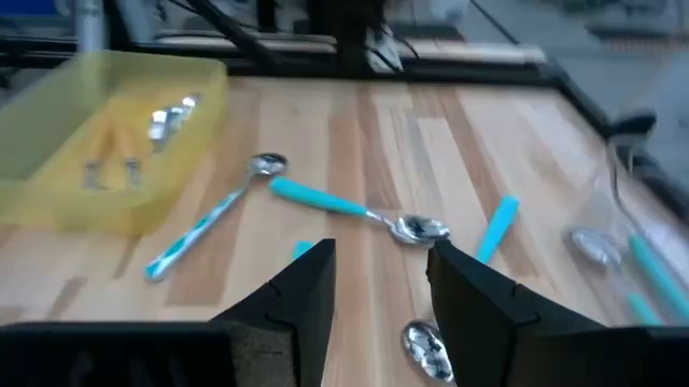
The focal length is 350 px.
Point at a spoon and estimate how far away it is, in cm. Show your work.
Location: (266, 162)
Endpoints: (144, 273), (278, 155)
Apparent size = √((278 − 144)² + (273 − 155)²) = 179 px
Physical size ≈ 19.4 cm
Depth = focal length × physical size ÷ apparent size = 350 × 19.4 ÷ 179 = 37.9 cm
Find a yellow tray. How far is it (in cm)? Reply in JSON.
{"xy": [109, 87], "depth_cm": 49.0}
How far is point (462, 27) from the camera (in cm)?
324.5
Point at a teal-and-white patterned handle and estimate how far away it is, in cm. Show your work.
Location: (156, 269)
Endpoints: (148, 277), (232, 204)
Apparent size = √((232 − 148)² + (277 − 204)²) = 111 px
Physical size ≈ 10.5 cm
Depth = focal length × physical size ÷ apparent size = 350 × 10.5 ÷ 111 = 33.1 cm
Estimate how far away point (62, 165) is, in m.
0.40
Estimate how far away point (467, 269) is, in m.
0.08
